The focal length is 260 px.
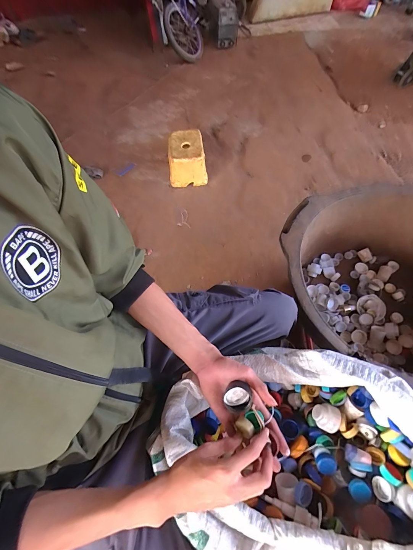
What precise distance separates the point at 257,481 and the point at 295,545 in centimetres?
11.5

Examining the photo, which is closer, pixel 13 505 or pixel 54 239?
pixel 54 239

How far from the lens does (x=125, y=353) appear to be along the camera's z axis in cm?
43.8

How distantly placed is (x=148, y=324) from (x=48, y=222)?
0.824 ft

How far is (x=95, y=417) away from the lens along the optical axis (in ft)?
1.296

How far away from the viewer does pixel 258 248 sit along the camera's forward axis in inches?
47.63

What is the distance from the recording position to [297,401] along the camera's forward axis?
0.527 meters

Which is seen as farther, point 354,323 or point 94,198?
point 354,323

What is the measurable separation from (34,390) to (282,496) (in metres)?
0.430

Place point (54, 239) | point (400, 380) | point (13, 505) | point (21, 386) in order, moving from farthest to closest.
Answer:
point (400, 380), point (13, 505), point (54, 239), point (21, 386)

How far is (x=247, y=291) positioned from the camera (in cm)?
55.3

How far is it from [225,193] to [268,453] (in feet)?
3.993

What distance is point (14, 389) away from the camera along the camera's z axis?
8.83 inches

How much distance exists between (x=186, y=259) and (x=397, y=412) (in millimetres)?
1013

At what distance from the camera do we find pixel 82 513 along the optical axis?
0.309 meters

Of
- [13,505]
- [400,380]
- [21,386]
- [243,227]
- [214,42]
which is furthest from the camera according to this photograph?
[214,42]

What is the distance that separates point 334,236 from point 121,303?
27.52 inches

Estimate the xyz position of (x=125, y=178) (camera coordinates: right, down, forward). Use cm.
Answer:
(-47.3, -56.2, 149.9)

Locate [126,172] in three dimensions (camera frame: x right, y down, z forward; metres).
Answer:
(-0.464, -0.595, 1.499)

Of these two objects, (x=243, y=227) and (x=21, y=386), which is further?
(x=243, y=227)

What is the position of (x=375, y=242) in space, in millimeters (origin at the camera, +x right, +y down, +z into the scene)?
(550, -106, 840)

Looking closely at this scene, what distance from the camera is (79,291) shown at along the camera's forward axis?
1.082 feet

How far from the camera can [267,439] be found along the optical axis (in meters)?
0.373
